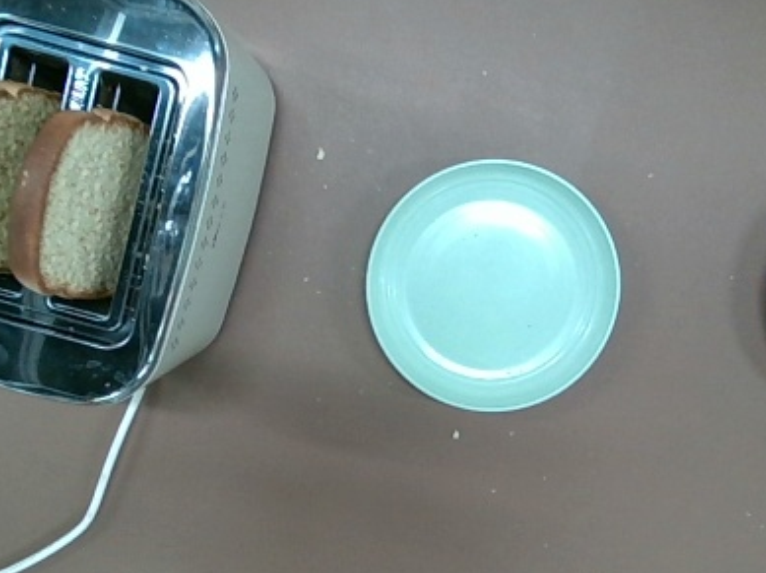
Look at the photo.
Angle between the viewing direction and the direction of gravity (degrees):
5 deg
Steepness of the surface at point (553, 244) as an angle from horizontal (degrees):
6 deg
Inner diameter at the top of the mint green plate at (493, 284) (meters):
0.18 m
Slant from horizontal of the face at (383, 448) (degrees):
0 deg
